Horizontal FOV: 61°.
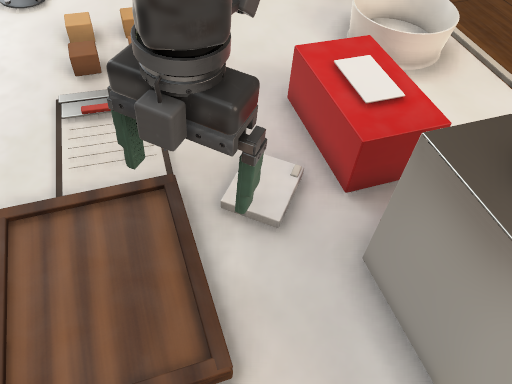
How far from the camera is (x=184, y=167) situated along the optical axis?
0.56 m

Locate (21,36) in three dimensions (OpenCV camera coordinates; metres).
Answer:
(-0.395, -0.262, 0.725)

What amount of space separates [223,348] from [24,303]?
0.19 m

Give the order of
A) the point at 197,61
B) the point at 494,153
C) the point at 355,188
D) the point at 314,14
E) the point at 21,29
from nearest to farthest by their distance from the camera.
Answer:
the point at 197,61
the point at 494,153
the point at 355,188
the point at 21,29
the point at 314,14

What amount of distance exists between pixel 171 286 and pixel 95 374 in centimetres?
10.1

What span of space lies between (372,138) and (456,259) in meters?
0.19

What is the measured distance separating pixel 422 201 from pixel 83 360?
32.2 cm

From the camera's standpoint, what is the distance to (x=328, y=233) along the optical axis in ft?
1.65

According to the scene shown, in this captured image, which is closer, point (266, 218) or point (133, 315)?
point (133, 315)

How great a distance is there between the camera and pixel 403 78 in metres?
0.56

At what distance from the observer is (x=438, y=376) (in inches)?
15.34

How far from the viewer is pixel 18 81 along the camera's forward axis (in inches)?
25.51

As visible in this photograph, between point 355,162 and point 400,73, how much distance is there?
0.508ft

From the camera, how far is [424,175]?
0.35 meters

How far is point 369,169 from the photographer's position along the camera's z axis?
0.52 m

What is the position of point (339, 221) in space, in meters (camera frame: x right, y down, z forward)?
(0.100, 0.035, 0.515)

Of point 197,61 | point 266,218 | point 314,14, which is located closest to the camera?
point 197,61

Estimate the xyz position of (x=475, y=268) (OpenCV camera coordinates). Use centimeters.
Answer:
(16.0, 5.6, 31.4)

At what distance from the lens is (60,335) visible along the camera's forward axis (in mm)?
390

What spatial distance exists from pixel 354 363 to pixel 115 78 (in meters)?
0.33

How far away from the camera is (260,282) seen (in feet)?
1.50

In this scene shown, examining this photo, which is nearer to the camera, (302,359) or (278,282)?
(302,359)

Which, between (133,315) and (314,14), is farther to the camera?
(314,14)
